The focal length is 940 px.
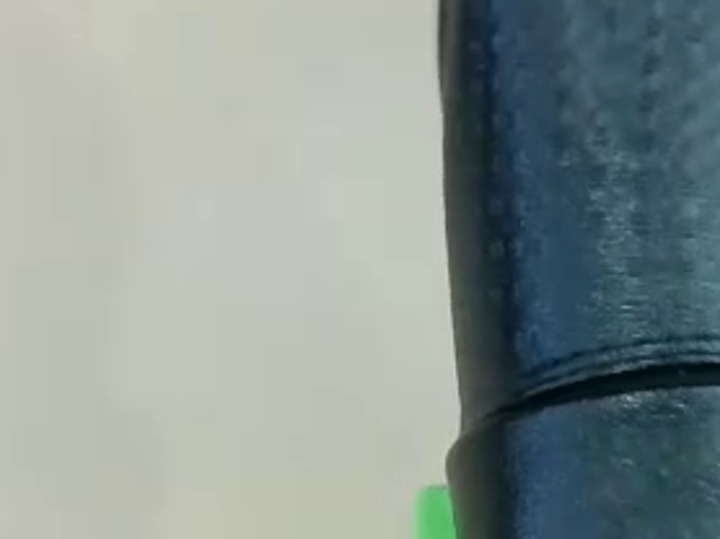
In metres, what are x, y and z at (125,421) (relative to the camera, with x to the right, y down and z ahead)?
(-0.104, 0.066, 0.405)

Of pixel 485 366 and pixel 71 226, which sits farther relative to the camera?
pixel 71 226

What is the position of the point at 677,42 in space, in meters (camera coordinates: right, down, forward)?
(0.041, -0.030, 0.117)

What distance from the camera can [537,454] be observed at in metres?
0.109

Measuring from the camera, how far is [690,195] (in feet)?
0.370

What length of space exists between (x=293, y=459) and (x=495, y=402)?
0.971 feet

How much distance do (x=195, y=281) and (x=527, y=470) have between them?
30.6 cm

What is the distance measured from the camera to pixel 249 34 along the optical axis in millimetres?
395

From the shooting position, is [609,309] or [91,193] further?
[91,193]

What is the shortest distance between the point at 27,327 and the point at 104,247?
0.052 metres

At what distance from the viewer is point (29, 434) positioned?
1.337 ft

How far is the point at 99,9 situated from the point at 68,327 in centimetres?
14.0

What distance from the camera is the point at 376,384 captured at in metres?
0.399

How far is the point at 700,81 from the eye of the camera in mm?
116

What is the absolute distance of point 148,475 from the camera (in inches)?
15.97

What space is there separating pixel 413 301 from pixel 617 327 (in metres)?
0.286

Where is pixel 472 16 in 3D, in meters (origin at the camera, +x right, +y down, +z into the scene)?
(0.015, -0.036, 0.130)

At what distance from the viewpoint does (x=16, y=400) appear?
0.407 metres

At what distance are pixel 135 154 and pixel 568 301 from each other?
1.033ft

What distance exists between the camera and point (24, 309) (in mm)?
405

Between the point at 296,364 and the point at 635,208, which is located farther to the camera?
the point at 296,364
